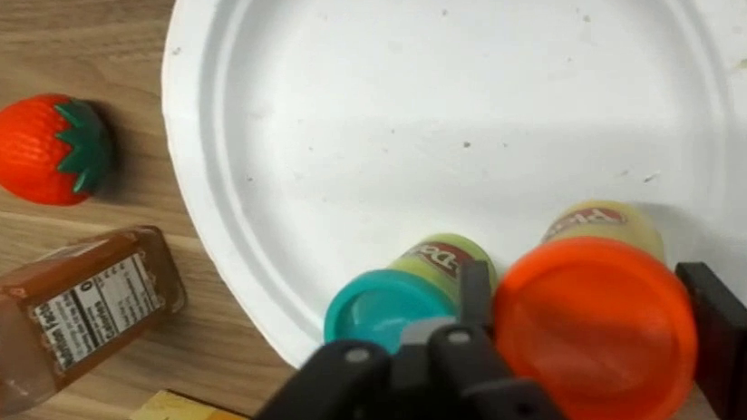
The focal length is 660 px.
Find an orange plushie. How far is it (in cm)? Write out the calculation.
Position in the image: (39, 150)
Edges: (17, 101), (79, 201)
Span in pixels = sqrt((79 - 17)^2 + (201 - 101)^2) = 118 px
Actual span: about 4.4 cm
Depth = focal length * actual span / span in pixels = 660 * 4.4 / 118 = 24.6 cm
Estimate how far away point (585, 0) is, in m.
0.209
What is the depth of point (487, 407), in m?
0.096
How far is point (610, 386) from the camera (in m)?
0.156
